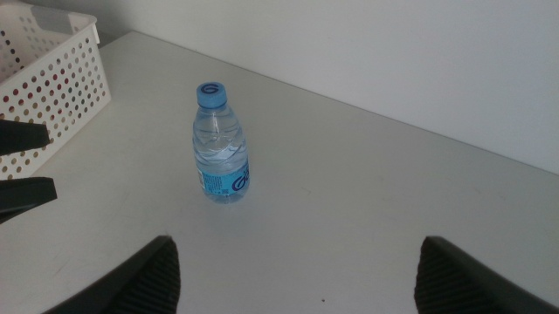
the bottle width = 6.2 centimeters
